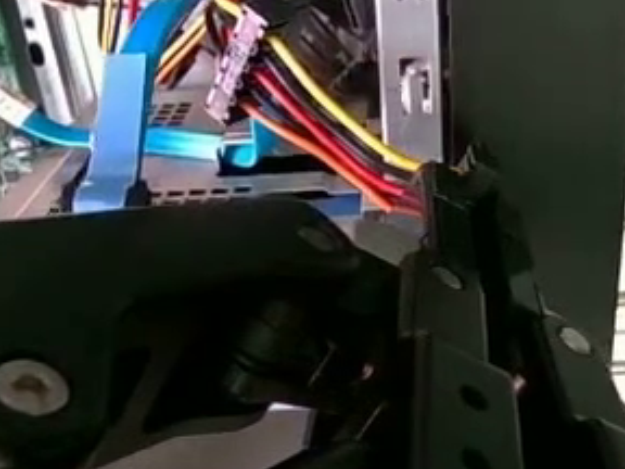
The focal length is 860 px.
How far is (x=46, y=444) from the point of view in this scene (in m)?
0.069

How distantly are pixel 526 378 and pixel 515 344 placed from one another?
12 millimetres

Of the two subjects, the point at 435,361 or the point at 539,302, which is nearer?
the point at 435,361

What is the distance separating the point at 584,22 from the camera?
153 mm

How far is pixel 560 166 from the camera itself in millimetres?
167

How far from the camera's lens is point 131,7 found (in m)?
0.258

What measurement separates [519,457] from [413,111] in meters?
0.094

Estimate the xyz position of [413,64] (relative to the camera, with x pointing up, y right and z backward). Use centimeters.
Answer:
(3.2, 2.0, -16.5)

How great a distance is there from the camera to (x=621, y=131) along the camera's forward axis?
0.162 metres

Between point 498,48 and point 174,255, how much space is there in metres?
0.085

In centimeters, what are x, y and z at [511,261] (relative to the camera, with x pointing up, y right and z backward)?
(-0.5, 3.3, -13.9)

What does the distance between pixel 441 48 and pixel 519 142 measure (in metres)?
0.023

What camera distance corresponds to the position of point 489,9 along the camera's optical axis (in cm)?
15.4

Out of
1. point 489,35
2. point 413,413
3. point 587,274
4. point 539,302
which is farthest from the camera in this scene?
point 587,274

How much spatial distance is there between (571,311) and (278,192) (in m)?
0.103

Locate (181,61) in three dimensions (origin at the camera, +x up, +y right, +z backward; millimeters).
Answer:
(54, -40, -277)

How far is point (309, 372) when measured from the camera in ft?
0.371

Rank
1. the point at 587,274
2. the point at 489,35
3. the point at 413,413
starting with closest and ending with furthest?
the point at 413,413, the point at 489,35, the point at 587,274

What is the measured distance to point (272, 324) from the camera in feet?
0.354

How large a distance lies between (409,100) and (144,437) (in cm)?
9.2

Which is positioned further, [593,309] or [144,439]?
[593,309]

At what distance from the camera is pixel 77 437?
0.071 m

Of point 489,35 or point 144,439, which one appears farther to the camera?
point 489,35
